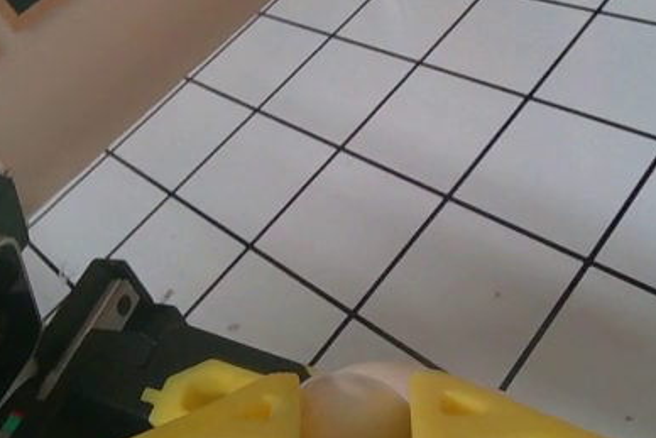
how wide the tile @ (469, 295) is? 9.2 centimetres
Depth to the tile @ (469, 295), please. 39.0 centimetres
